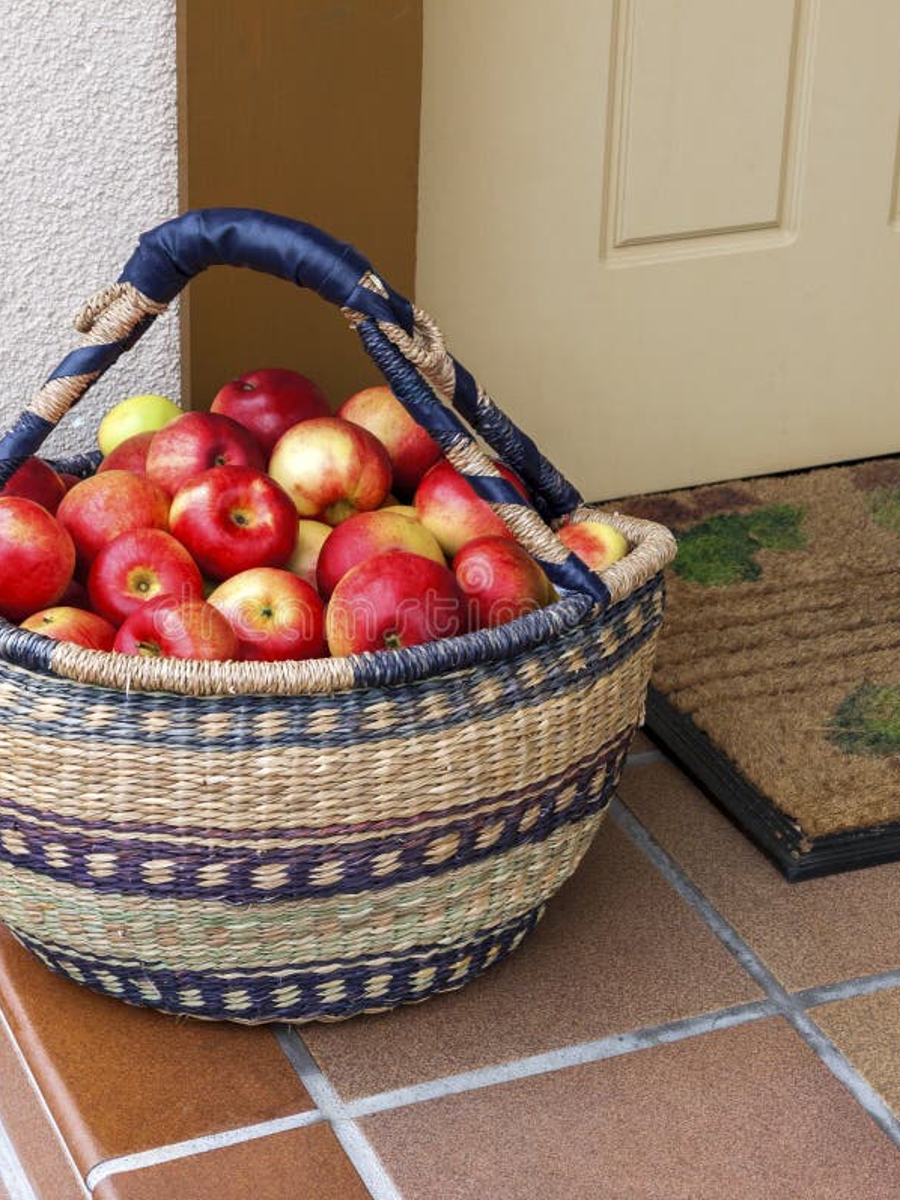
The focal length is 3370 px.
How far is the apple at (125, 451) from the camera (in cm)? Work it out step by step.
Edge pixels: (100, 471), (154, 432)
Physical size ≈ 3.7 cm
Size in pixels = sqrt((154 - 100)^2 + (471 - 432)^2) = 67 px
Depth = focal length * physical size / size in pixels = 3370 * 3.7 / 67 = 186.1 cm
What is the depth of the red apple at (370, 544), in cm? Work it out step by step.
Edge pixels: (315, 578), (439, 545)
Physical size ≈ 6.8 cm
Size in pixels = sqrt((439 - 315)^2 + (578 - 545)^2) = 128 px
Depth = focal length * physical size / size in pixels = 3370 * 6.8 / 128 = 179.0 cm
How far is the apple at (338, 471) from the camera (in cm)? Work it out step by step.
Edge pixels: (268, 471), (391, 471)
Physical size ≈ 6.8 cm
Size in pixels = 391 - 268 = 123 px
Depth = focal length * physical size / size in pixels = 3370 * 6.8 / 123 = 186.3 cm
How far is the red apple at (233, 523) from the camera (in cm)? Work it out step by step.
Edge pixels: (169, 523), (298, 523)
Physical size ≈ 6.9 cm
Size in pixels = 298 - 169 = 129 px
Depth = focal length * physical size / size in pixels = 3370 * 6.9 / 129 = 180.3 cm
